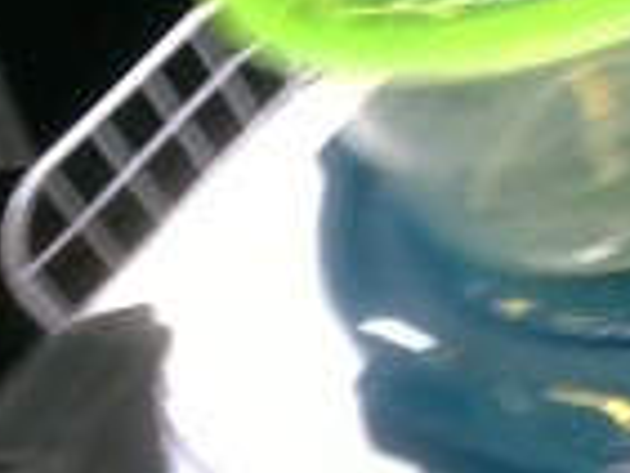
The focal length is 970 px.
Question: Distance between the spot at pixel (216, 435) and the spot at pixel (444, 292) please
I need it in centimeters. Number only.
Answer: 38.1

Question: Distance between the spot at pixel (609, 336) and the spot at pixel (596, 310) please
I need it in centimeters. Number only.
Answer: 0.6

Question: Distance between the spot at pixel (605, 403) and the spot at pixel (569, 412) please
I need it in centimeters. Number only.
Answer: 0.6

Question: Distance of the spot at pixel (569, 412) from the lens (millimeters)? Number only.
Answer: 161

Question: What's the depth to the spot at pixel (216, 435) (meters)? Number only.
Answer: 0.548

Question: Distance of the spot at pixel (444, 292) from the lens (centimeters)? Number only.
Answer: 18.9

